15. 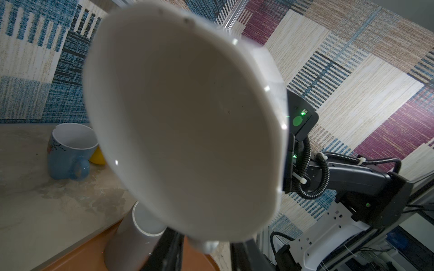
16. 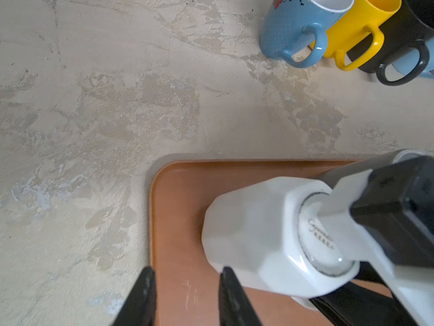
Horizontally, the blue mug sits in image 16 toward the right.
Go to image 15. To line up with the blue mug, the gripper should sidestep left.
